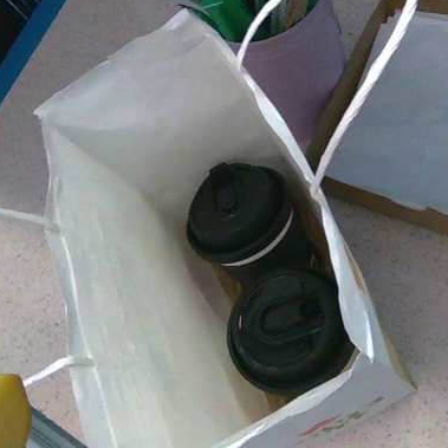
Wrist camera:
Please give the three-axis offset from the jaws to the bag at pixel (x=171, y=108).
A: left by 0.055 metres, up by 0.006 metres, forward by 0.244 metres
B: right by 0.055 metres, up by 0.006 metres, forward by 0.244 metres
A
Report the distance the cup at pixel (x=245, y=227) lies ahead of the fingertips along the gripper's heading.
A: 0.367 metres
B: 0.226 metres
B
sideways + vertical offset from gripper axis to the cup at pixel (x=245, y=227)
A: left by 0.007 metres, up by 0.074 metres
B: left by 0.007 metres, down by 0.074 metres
B
